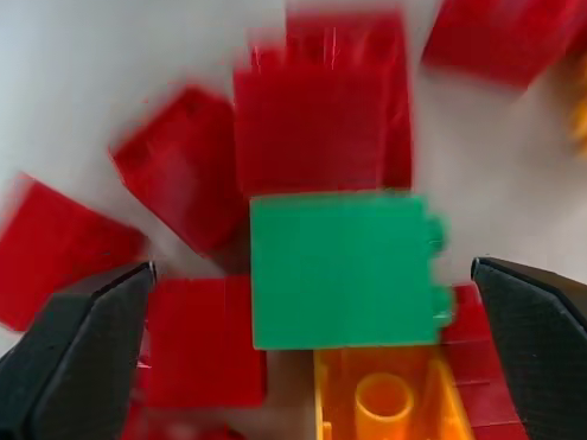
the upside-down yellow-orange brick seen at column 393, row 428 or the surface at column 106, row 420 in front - the surface at column 106, row 420
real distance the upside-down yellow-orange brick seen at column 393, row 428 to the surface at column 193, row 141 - 0.081 m
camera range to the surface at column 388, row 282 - 0.097 m
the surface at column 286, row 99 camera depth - 0.103 m
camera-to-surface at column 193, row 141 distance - 0.115 m
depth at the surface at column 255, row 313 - 0.096 m
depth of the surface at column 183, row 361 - 0.107 m
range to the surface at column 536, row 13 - 0.106 m
